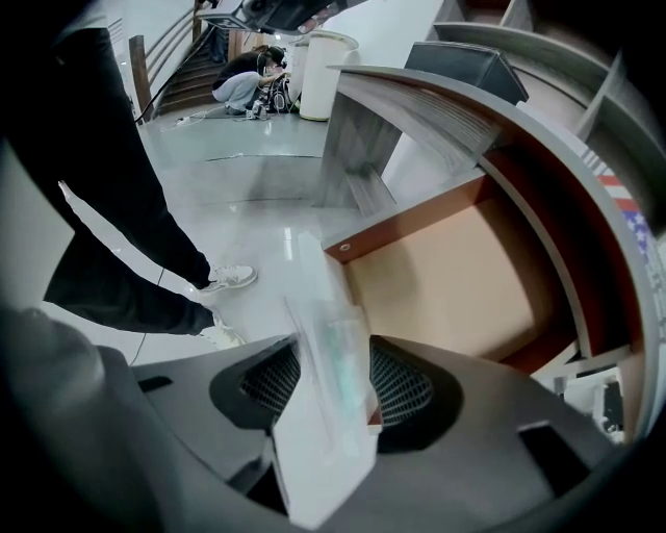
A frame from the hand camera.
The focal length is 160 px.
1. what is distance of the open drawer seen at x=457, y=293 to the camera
5.7 in
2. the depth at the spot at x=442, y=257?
6.3 in
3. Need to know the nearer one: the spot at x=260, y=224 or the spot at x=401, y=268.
The spot at x=401, y=268
